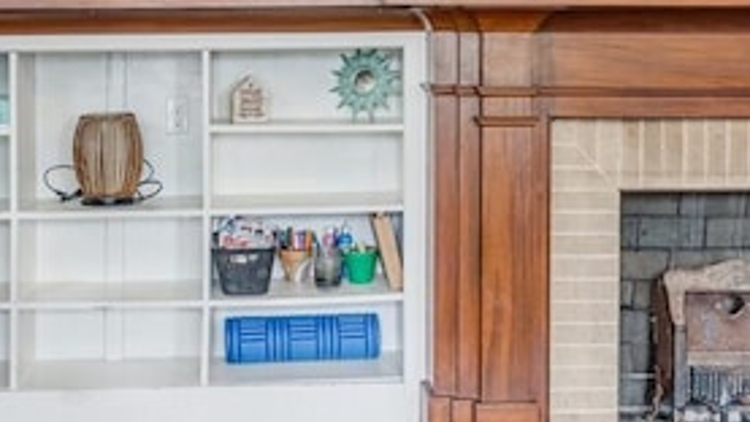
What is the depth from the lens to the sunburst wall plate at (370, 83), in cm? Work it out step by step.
Opposite edges: (366, 48), (366, 120)
True size across the view ≈ 21.5 cm
Size in the image = 120 − 48 = 72 px
Focal length ≈ 1170 px
Distance from the camera = focal length × true size / size in the image = 1170 × 21.5 / 72 = 349.4 cm
